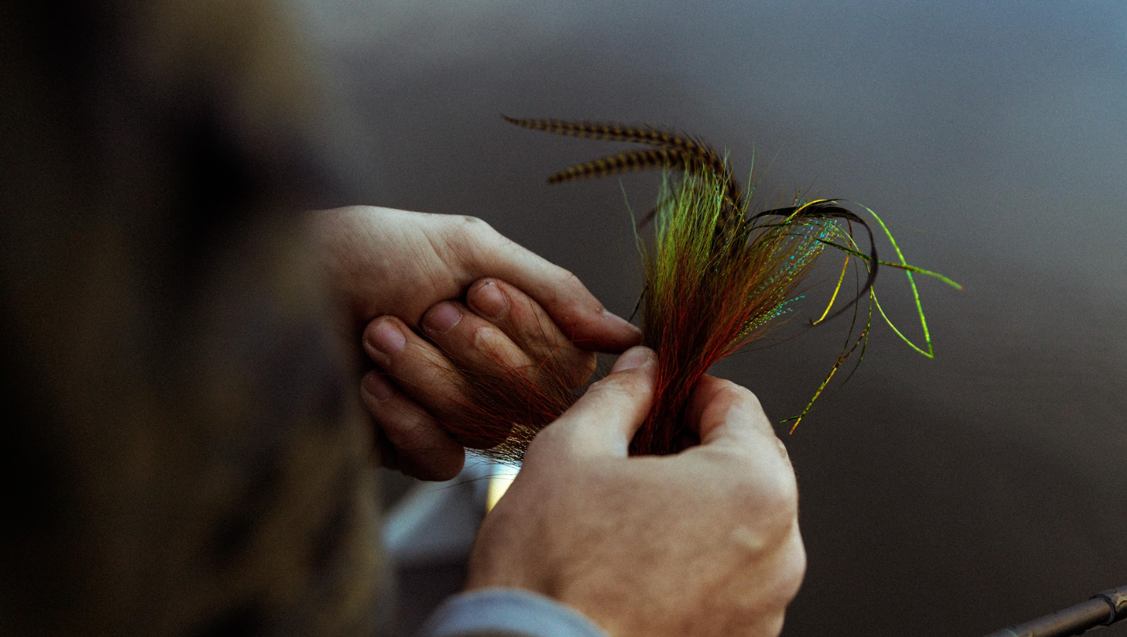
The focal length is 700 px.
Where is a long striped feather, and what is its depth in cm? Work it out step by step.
Position in the image: (637, 135)
Opposite edges: (501, 115), (738, 180)
Apparent size = sqrt((738 - 501)^2 + (180 - 115)^2) = 246 px
True size: about 8.3 cm
Depth = focal length * true size / apparent size = 700 * 8.3 / 246 = 23.6 cm
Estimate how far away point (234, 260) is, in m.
0.102
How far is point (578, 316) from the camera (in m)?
0.261
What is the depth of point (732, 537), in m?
0.148
